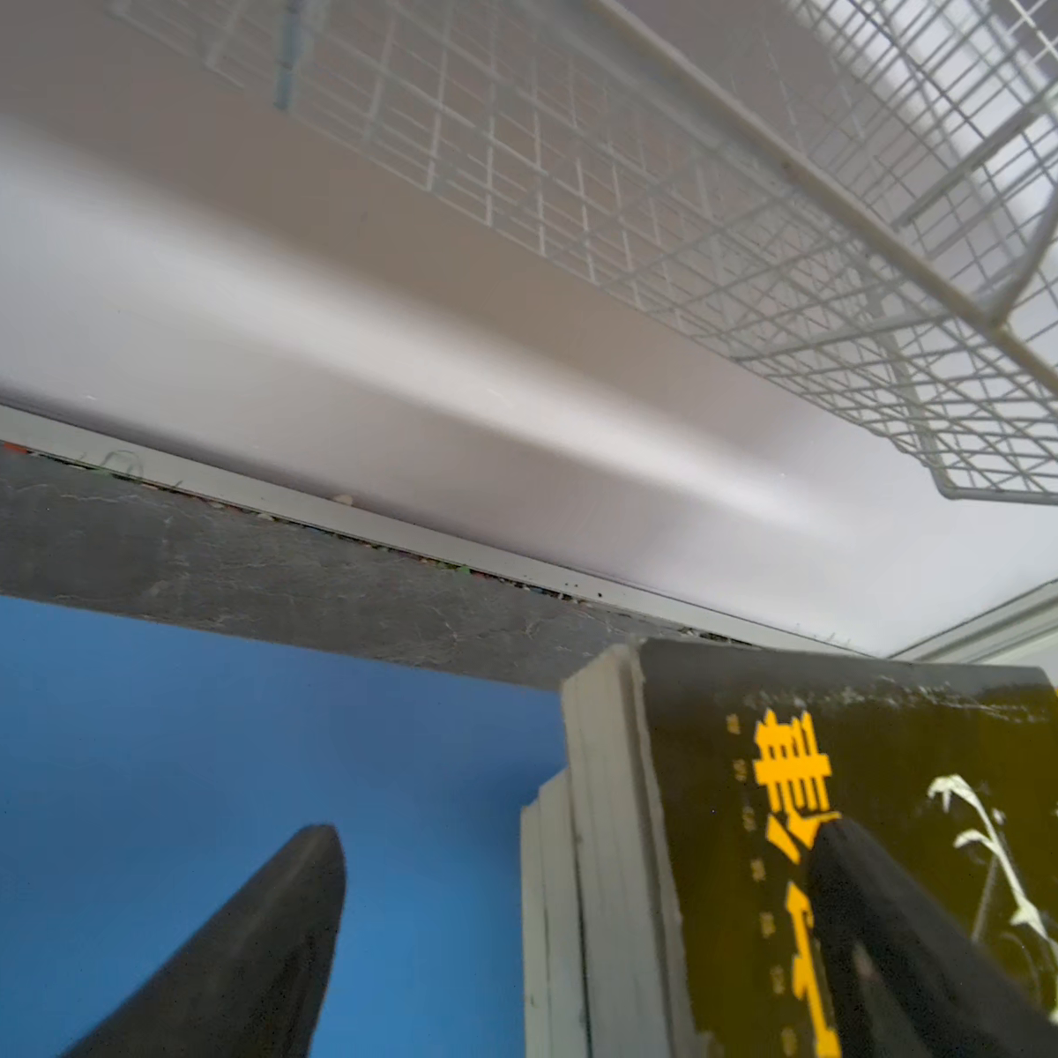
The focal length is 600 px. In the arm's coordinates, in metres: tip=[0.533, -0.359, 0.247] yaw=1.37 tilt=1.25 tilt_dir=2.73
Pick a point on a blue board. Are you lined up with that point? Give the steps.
Blue board: at (4, 784)
Spot straight below the gripper: (380, 944)
Error right in the picture: about -0.085 m
Error up in the picture: about 0.021 m
Picture right, in the arm's axes = (cos(yaw), sin(yaw)) = (cos(1.37), sin(1.37)) = (0.199, 0.980)
Picture up, in the arm's axes = (-sin(yaw), cos(yaw)) = (-0.980, 0.199)
Move = error right * picture right + error up * picture up = -0.085 * (0.199, 0.980) + 0.021 * (-0.980, 0.199) = (-0.037, -0.079) m
Target = tip + move = (0.533, -0.359) + (-0.037, -0.079) = (0.496, -0.438) m
Distance to move = sqrt((-0.037)^2 + (-0.079)^2) = 0.087 m
Lined up (within 0.02 m)? 0.087 >= 0.02, so no
